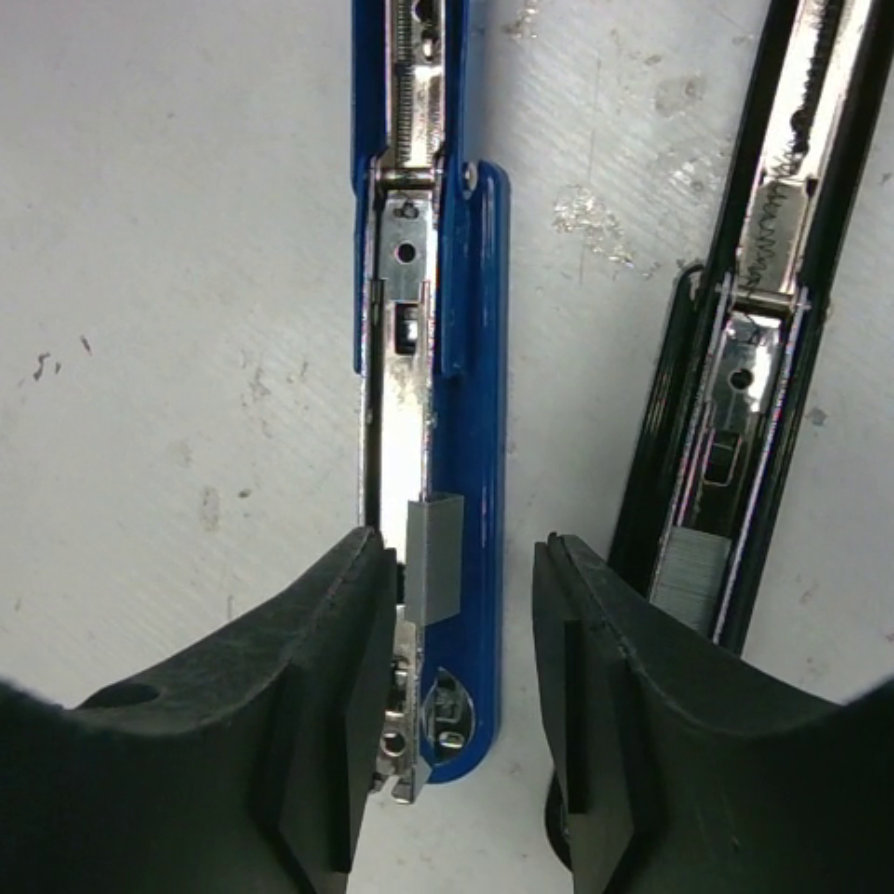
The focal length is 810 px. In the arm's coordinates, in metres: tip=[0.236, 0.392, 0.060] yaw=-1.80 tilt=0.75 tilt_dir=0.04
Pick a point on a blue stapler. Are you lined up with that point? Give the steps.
Blue stapler: pixel (433, 194)
Spot straight below the gripper: (507, 497)
Gap right in the image ~ -0.012 m
Gap up in the image ~ 0.066 m
Image right, in the arm's axes = (cos(yaw), sin(yaw)) = (cos(-1.80), sin(-1.80)) = (-0.227, -0.974)
Image up, in the arm's axes = (-sin(yaw), cos(yaw)) = (0.974, -0.227)
Move = gap right * image right + gap up * image up = -0.012 * (-0.227, -0.974) + 0.066 * (0.974, -0.227) = (0.067, -0.003) m
Goal = tip + move = (0.236, 0.392) + (0.067, -0.003) = (0.303, 0.389) m
Distance to move = sqrt(0.067**2 + (-0.003)**2) = 0.067 m
Lined up (within 0.02 m)? 0.067 >= 0.02, so no
